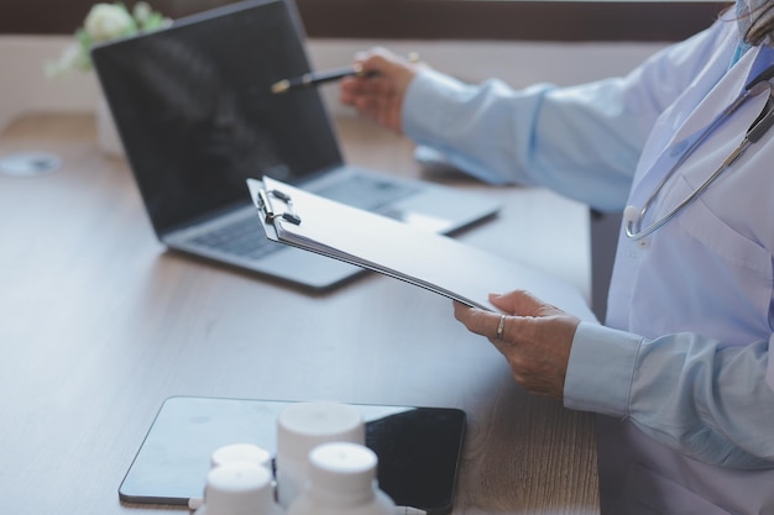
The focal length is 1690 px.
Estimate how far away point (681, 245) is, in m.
1.458
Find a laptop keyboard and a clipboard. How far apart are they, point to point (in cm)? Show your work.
Laptop keyboard: pixel (339, 192), depth ≈ 186.4 cm
Clipboard: pixel (401, 248), depth ≈ 149.9 cm
Gap in the image plane ≈ 9.2 cm
Depth gap = 186.4 − 149.9 = 36.5 cm
Distance = √(gap in the image plane² + depth gap²) = √(9.2² + 36.5²) = 37.6 cm
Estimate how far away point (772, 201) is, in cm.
139.3
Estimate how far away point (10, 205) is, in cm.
185.4
